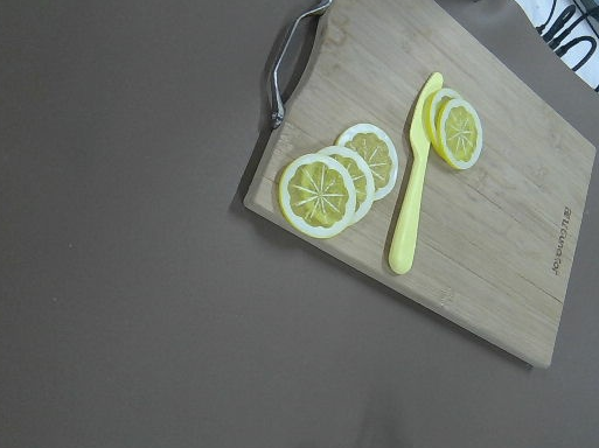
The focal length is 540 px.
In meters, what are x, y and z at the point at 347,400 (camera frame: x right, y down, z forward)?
(0.035, 0.130, 0.396)

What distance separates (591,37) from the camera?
0.68 meters

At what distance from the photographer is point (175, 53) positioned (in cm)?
35.7

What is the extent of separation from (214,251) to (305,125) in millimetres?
109

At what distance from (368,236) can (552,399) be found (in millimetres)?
277

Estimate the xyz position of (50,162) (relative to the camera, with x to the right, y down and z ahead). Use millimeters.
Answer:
(-142, -35, 311)

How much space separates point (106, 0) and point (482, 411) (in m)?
0.43

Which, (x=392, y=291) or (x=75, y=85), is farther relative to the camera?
(x=392, y=291)

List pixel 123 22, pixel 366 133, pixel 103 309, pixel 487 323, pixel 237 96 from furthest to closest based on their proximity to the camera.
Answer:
pixel 487 323 > pixel 366 133 > pixel 237 96 > pixel 123 22 > pixel 103 309

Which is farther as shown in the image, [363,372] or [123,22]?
[363,372]

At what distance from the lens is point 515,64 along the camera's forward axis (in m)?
0.53

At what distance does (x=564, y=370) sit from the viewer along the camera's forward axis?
530 mm

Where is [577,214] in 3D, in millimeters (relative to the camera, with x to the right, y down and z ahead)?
(276, -10, 538)

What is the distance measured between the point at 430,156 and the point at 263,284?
175mm

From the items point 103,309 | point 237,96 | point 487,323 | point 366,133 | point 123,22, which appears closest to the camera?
point 103,309

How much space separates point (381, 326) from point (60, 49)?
290mm

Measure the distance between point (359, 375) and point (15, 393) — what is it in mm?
229

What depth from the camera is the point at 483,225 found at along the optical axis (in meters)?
0.47

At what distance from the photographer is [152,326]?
0.33 meters

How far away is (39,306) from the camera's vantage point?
300mm

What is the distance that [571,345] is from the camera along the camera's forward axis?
539mm

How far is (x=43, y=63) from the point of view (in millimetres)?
315
